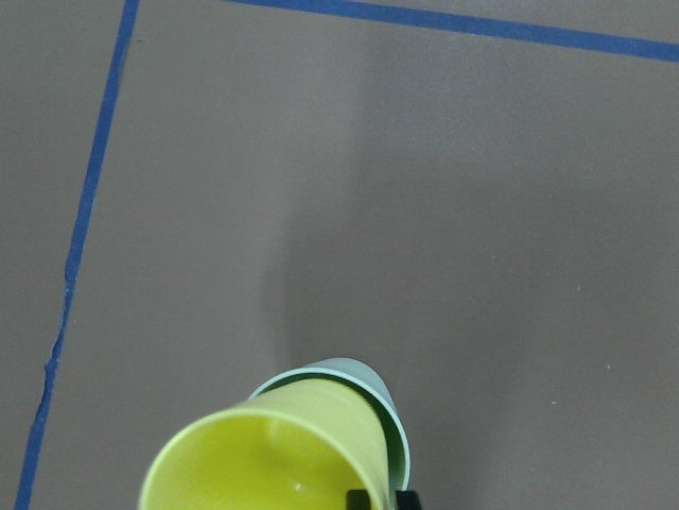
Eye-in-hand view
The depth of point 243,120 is 30.7 cm.
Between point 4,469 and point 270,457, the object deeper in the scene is point 4,469.
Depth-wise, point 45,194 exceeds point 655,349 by 4.9 cm.
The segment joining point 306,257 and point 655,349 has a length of 20.6 cm.
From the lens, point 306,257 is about 30.0 cm away.
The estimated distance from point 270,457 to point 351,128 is 19.0 cm.
